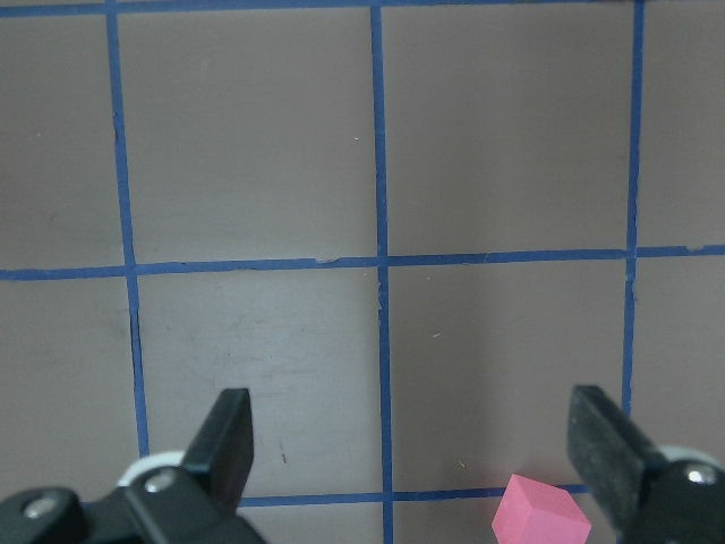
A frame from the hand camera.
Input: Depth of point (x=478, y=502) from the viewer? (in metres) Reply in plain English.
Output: I'd say 0.530 meters.
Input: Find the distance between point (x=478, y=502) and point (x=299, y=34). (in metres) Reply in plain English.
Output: About 0.480 meters.
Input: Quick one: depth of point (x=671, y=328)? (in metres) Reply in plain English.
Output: 0.515 meters, roughly.
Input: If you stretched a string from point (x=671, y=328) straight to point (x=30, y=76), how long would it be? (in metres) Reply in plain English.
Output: Estimated: 0.644 meters.
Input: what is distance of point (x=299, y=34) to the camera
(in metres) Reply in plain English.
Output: Roughly 0.477 meters from the viewpoint.
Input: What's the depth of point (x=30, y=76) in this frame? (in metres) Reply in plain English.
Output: I'd say 0.475 meters.
